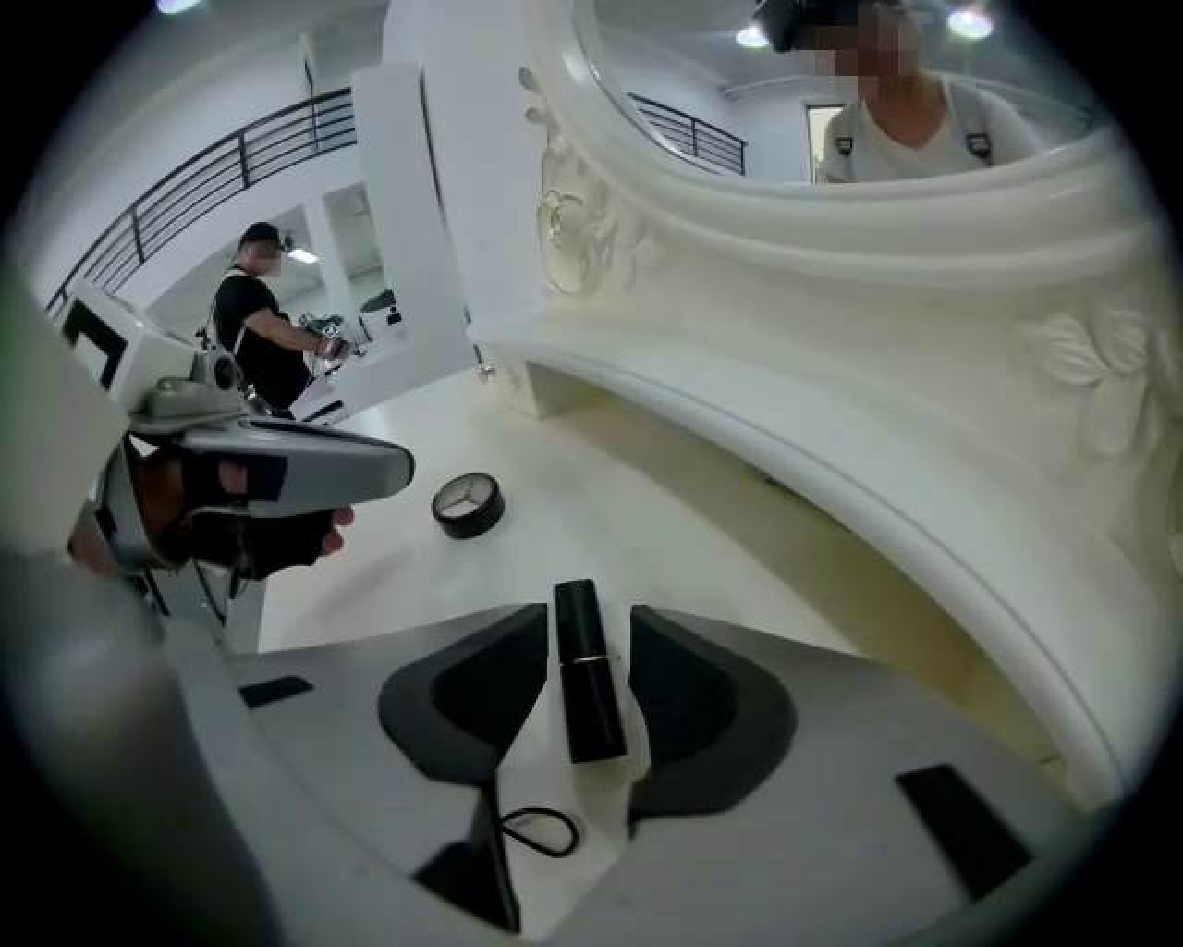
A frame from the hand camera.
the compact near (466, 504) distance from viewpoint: 17.9 cm
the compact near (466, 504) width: 4.8 cm
